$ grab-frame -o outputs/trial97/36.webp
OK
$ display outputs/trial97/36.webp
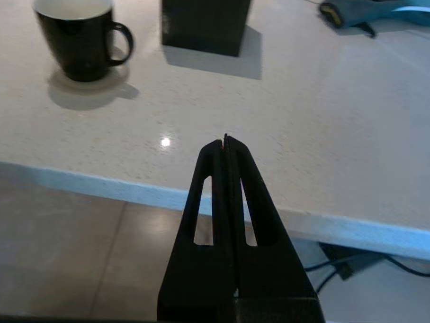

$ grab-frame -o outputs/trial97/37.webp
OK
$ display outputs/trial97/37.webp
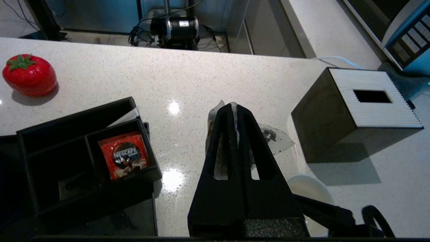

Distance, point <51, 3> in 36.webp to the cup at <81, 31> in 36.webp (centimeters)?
roughly 5.4 cm
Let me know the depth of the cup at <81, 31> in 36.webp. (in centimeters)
roughly 33.7 cm
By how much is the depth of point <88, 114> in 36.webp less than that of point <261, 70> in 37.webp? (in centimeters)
22.3 cm
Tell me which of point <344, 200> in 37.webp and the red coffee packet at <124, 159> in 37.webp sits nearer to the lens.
the red coffee packet at <124, 159> in 37.webp
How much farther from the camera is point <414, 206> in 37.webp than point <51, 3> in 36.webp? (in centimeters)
10.9 cm
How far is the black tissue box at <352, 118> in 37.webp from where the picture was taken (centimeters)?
roughly 34.2 cm
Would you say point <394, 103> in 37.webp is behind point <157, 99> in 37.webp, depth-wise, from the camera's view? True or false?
false
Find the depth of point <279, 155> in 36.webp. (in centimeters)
roughly 35.8 cm
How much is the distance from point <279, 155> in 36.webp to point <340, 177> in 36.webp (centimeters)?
roughly 7.2 cm
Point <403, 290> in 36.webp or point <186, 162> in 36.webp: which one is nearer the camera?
point <186, 162> in 36.webp
